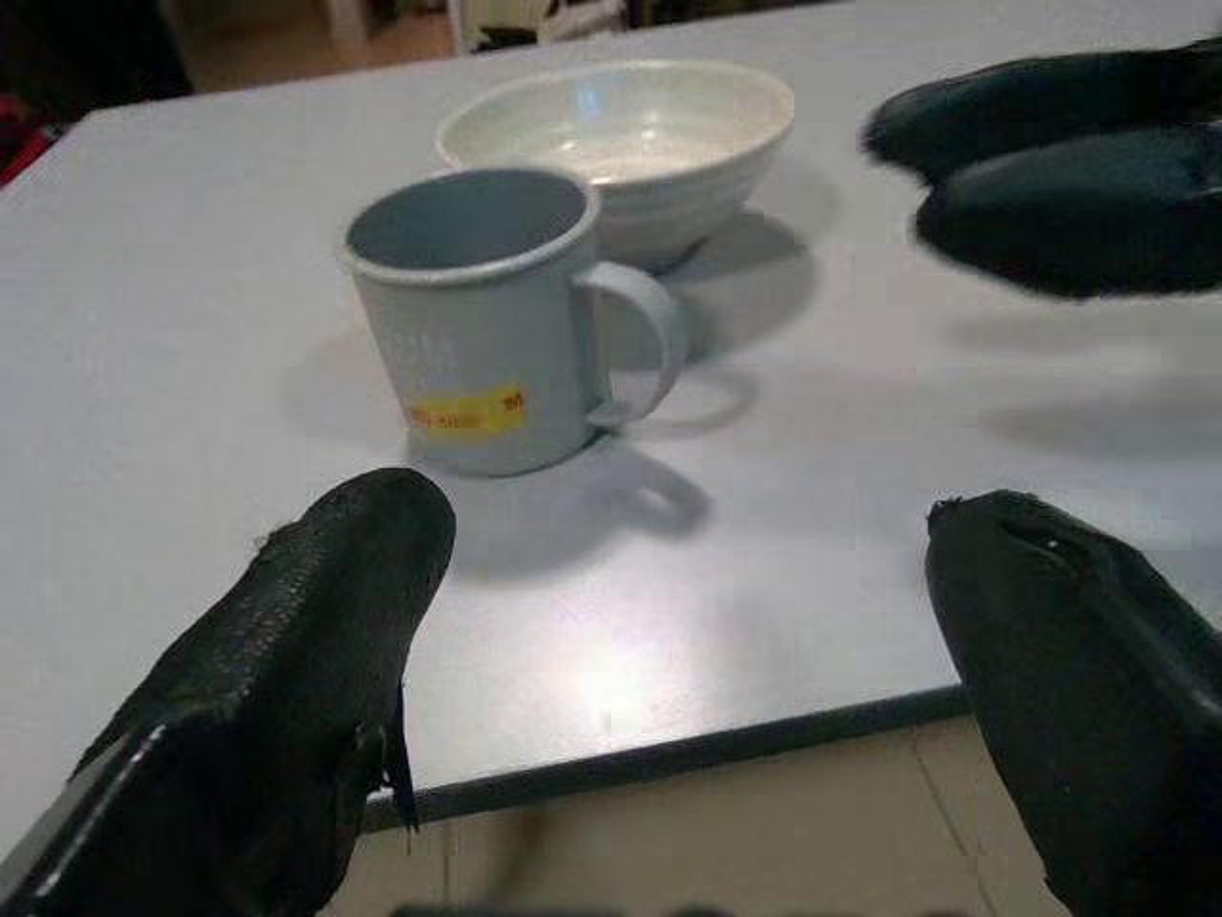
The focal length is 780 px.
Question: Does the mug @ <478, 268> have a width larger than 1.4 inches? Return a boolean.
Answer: true

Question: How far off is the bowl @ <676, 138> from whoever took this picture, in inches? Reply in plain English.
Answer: The bowl @ <676, 138> is at a depth of 14.9 inches.

